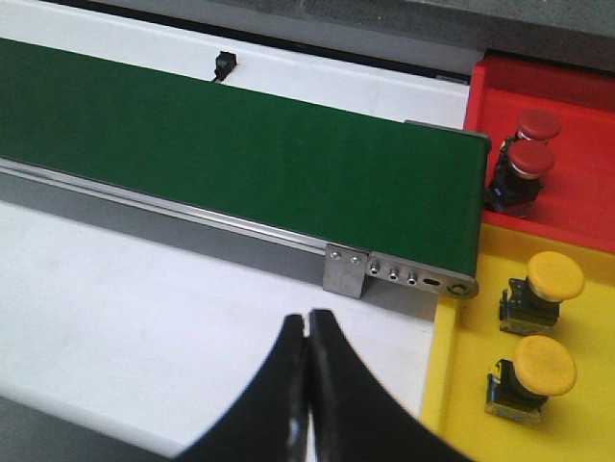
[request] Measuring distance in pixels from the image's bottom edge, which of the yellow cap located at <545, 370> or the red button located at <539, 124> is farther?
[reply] The red button.
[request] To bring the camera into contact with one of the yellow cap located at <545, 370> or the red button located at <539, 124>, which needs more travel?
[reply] The red button.
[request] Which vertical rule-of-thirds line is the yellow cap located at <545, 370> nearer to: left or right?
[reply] Right.
